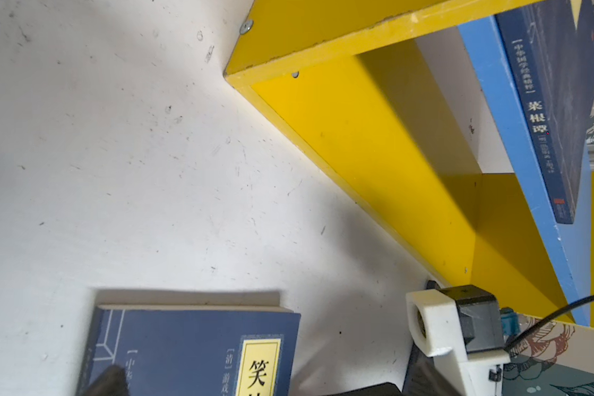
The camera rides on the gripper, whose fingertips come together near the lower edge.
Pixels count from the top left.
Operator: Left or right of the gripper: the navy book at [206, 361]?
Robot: left
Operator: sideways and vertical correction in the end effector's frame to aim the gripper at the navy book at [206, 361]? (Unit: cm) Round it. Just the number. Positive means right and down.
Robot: (-3, 9)
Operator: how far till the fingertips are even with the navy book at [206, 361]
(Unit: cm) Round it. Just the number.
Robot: 7
